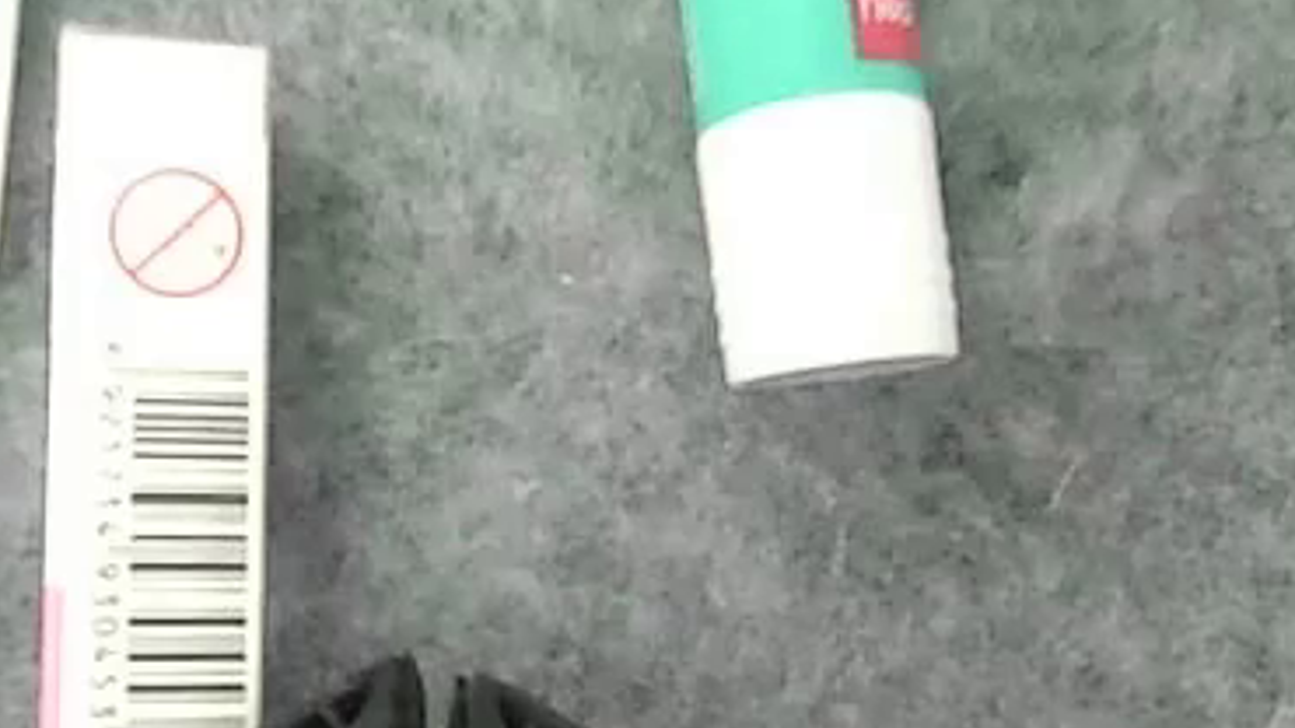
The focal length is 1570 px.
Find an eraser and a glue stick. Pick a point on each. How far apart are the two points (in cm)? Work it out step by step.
Eraser: at (152, 414), depth ≈ 11.7 cm
Glue stick: at (796, 15), depth ≈ 12.8 cm
Difference across the image ≈ 5.9 cm
Depth difference = 12.8 - 11.7 = 1.1 cm
Straight-line distance = sqrt(difference across the image^2 + depth difference^2) = sqrt(5.9^2 + 1.1^2) = 6.0 cm
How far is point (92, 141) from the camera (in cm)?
11.8
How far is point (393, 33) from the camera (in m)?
0.139
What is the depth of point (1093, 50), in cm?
15.1
